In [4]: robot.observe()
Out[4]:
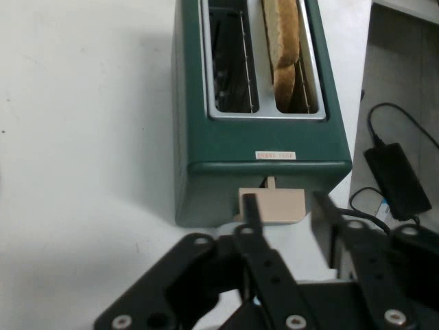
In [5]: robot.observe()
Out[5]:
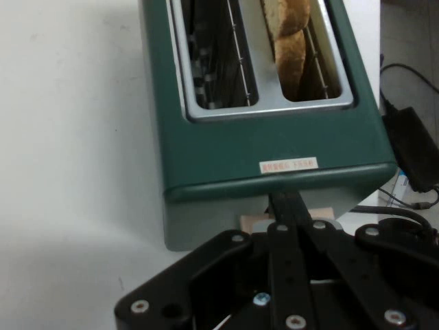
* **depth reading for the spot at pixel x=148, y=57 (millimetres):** 237
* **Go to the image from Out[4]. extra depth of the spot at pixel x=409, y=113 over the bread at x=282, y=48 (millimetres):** 941
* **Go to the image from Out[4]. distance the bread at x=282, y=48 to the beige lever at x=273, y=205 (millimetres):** 115
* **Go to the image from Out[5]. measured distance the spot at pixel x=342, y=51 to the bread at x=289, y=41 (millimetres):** 40
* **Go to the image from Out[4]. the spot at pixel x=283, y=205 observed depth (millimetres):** 304
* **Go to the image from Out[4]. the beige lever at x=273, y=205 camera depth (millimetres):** 303
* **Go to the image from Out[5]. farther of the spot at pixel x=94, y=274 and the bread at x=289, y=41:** spot at pixel x=94, y=274
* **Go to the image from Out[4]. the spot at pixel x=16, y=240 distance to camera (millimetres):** 405
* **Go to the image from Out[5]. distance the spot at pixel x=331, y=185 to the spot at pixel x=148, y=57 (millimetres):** 124
